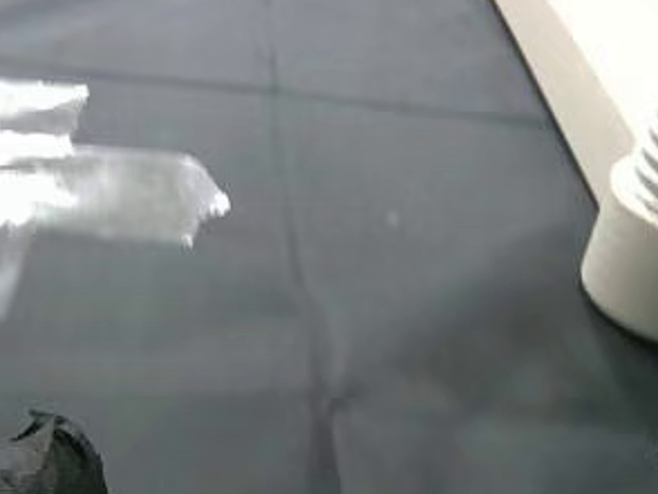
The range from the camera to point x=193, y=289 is 0.25 metres.
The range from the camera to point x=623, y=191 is 0.26 metres.
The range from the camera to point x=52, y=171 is 0.30 metres.
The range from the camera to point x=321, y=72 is 0.40 metres.
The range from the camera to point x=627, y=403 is 0.23 metres.
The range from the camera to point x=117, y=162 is 0.31 metres.
